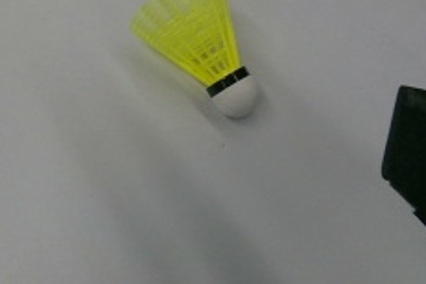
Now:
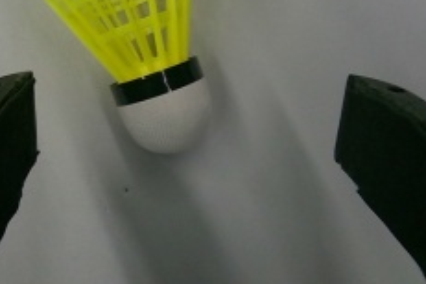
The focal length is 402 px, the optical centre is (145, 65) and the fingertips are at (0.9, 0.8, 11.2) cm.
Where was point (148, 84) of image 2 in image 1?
[223, 82]
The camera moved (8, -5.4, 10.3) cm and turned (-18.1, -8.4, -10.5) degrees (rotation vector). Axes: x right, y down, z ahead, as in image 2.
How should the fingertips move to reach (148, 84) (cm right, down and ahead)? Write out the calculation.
Match in image 1: (223, 82)
Lens distortion: small
With the camera's turn undone = (223, 82) rotated by (18.1, 8.4, 10.5) degrees = (298, -28)
Shift in x = 298 - 148 = 150 px
Pixels from centre = 298 - 145 = 153 px
Depth = (focal length × move right - pixels from centre × move ahead) / shift = (402 × 8 - 153 × 10.3) / 150 = (3216 - 1575.9) / 150 = 1640.1 / 150 = 10.9 cm
Right of the camera = (x - centre x) × depth / focal length = (148 - 145) × 10.9 / 402 = 0.1 cm
Down from the camera = (y - centre y) × depth / focal length = (84 - 65) × 10.9 / 402 = 0.5 cm
From the fingertips = (right, down, depth) - fingertips = (0.1, 0.5, 10.9) - (0.9, 0.8, 11.2) = (-0.8, -0.3, -0.3) cm
Between the fingers? yes
